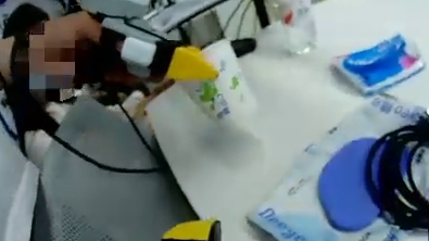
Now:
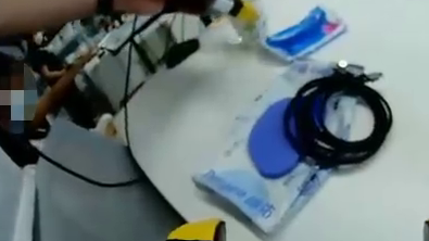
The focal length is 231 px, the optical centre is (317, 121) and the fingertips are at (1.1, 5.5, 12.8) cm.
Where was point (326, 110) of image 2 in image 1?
[412, 163]
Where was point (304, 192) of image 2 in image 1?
out of view
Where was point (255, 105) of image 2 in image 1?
[329, 139]
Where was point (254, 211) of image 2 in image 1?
out of view
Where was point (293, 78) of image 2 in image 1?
[374, 115]
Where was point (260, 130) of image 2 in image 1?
[334, 171]
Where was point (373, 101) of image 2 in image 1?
out of view
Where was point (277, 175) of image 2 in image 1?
[352, 229]
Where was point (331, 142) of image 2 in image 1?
[415, 202]
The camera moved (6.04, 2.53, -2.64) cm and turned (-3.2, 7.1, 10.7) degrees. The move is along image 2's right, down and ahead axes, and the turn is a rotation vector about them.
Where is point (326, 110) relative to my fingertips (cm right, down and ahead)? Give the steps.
Same point in image 1: (412, 163)
Lens distortion: too large to triangulate
Depth by eye ≈ 25.2 cm
Right of the camera = (x − centre x) × depth / focal length = (326 − 317) × 25.2 / 231 = 1.0 cm
Down from the camera = (y − centre y) × depth / focal length = (110 − 121) × 25.2 / 231 = -1.2 cm
Offset = (right, down, depth) − fingertips = (1.0, -1.2, 25.2) − (1.1, 5.5, 12.8) = (-0.1, -6.7, 12.4) cm
Between the fingers? no
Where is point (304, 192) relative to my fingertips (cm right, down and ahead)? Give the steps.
Same point in image 1: out of view, so can't triangulate
Depth by eye ≈ 19.6 cm
Right of the camera ≈ -1.1 cm
Down from the camera ≈ 6.3 cm
Offset = (right, down, depth) − fingertips = (-1.1, 6.3, 19.6) − (1.1, 5.5, 12.8) = (-2.2, 0.8, 6.8) cm
Between the fingers? no
